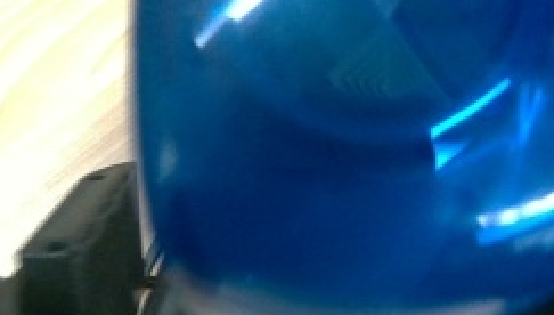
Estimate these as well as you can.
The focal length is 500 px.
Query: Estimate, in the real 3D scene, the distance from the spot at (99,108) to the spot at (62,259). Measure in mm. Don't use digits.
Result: one hundred forty-eight millimetres
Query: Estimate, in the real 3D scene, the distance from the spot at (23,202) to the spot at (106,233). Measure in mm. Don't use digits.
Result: one hundred thirty-eight millimetres
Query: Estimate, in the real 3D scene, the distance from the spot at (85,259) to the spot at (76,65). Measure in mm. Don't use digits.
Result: one hundred fifty-nine millimetres
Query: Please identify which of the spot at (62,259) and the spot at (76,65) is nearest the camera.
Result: the spot at (62,259)
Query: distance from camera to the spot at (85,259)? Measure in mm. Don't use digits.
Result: sixty-eight millimetres
